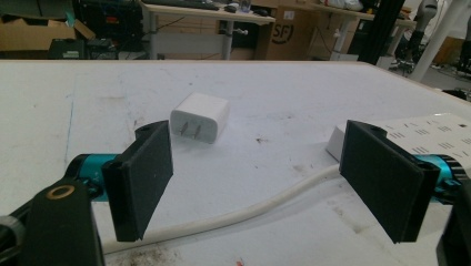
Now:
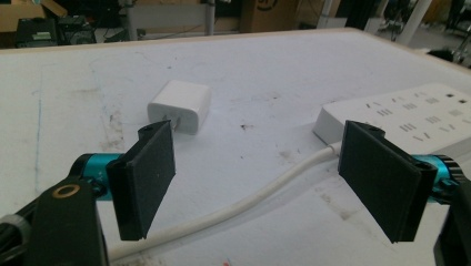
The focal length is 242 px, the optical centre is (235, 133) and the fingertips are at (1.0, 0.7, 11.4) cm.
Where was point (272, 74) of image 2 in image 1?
[287, 96]
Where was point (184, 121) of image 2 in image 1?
[203, 129]
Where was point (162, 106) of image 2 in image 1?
[185, 114]
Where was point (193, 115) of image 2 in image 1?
[213, 124]
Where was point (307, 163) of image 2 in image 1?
[319, 176]
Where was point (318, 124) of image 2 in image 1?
[330, 143]
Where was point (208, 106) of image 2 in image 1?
[226, 119]
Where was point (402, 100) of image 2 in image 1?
[414, 126]
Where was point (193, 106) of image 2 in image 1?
[214, 116]
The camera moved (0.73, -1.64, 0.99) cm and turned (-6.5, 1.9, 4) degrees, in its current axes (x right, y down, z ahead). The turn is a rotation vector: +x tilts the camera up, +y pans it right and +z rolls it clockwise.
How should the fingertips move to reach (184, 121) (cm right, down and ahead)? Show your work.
Match in image 1: (203, 129)
Lens distortion: small
Corrected for the turn = (203, 129) rotated by (6.5, -1.9, -4) degrees = (193, 104)
Parallax in y = 104 - 121 = -17 px
Pixels from centre = 104 - 133 = -29 px
Depth = (focal length * move down - pixels from centre * move ahead) / parallax = (242 * (-1.64) - (-29) * 0.99) / (-17) = (-396.88 - (-28.71)) / (-17) = -368.17 / (-17) = 21.7 cm
Right of the camera = (x - centre x) * depth / focal length = (184 - 235) * 21.7 / 242 = -4.6 cm
Down from the camera = (y - centre y) * depth / focal length = (121 - 133) * 21.7 / 242 = -1.1 cm
Offset = (right, down, depth) - fingertips = (-4.6, -1.1, 21.7) - (1.0, 0.7, 11.4) = (-5.6, -1.8, 10.3) cm
Between the fingers? no
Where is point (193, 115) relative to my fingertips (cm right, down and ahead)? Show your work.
Match in image 1: (213, 124)
Lens distortion: small
Corrected for the turn = (213, 124) rotated by (6.5, -1.9, -4) degrees = (203, 98)
Parallax in y = 98 - 115 = -17 px
Pixels from centre = 98 - 133 = -35 px
Depth = (focal length * move down - pixels from centre * move ahead) / parallax = (242 * (-1.64) - (-35) * 0.99) / (-17) = (-396.88 - (-34.65)) / (-17) = -362.23 / (-17) = 21.3 cm
Right of the camera = (x - centre x) * depth / focal length = (193 - 235) * 21.3 / 242 = -3.7 cm
Down from the camera = (y - centre y) * depth / focal length = (115 - 133) * 21.3 / 242 = -1.6 cm
Offset = (right, down, depth) - fingertips = (-3.7, -1.6, 21.3) - (1.0, 0.7, 11.4) = (-4.7, -2.3, 9.9) cm
Between the fingers? no
